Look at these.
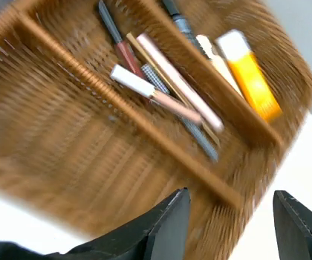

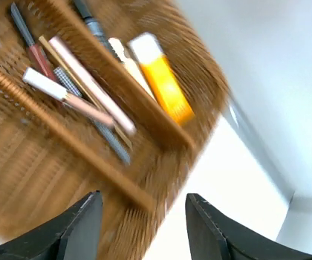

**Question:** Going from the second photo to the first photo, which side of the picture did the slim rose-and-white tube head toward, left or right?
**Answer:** right

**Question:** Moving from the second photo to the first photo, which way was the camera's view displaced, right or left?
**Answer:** left

